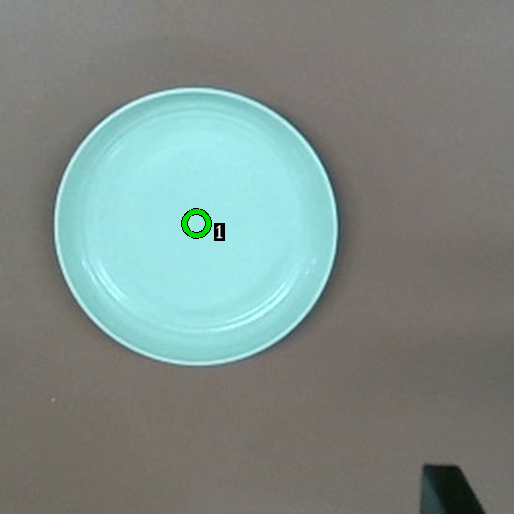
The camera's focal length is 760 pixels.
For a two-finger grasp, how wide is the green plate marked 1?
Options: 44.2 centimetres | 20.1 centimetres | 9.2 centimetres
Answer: 20.1 centimetres
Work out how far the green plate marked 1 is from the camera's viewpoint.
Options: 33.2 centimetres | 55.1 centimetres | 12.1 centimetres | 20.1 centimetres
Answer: 55.1 centimetres
